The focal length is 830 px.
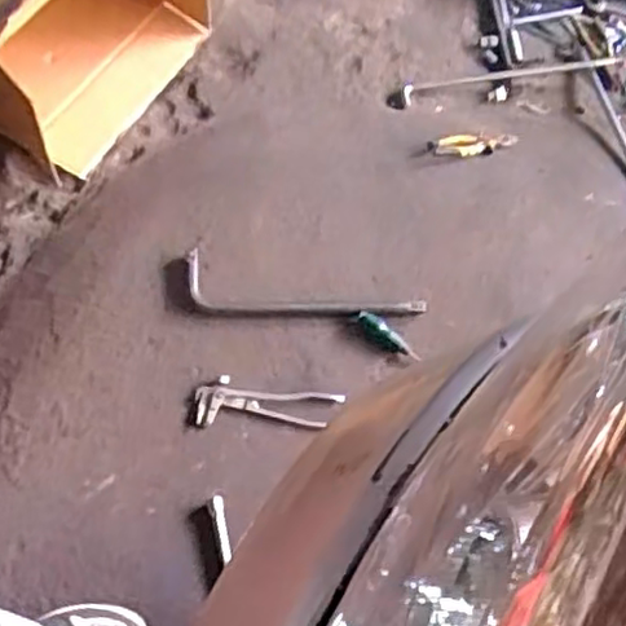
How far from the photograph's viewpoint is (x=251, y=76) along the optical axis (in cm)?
185.2

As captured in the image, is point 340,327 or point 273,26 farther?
point 273,26

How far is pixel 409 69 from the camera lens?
1.90m

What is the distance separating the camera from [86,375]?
142.3 centimetres

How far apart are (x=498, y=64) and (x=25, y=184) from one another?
41.20 inches

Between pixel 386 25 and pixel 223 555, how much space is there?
125.2 centimetres

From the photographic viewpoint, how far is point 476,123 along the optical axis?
6.387 feet

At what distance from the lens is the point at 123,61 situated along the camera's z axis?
1.78 m

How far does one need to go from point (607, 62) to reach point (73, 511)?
1.47m

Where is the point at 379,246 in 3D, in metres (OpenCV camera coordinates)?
(0.125, -0.122, 1.543)

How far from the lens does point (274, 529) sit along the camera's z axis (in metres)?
1.25

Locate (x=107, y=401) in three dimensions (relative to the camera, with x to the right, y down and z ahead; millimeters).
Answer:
(-339, 150, 1408)

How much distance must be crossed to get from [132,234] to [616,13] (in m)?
1.21

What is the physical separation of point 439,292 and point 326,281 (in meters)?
0.21

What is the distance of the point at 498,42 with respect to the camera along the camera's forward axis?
1.93 m

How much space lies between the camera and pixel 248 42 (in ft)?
5.91

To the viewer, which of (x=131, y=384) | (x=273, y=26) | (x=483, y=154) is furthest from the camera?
(x=273, y=26)

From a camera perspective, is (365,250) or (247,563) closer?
(247,563)

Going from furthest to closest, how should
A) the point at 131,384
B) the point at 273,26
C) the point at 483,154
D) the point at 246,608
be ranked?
the point at 273,26
the point at 483,154
the point at 131,384
the point at 246,608

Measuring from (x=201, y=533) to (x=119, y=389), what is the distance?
28.2 cm

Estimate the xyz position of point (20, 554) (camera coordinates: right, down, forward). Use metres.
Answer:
(-0.444, 0.369, 1.283)

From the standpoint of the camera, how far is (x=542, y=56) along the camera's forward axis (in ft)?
6.08

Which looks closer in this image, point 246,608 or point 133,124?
point 246,608
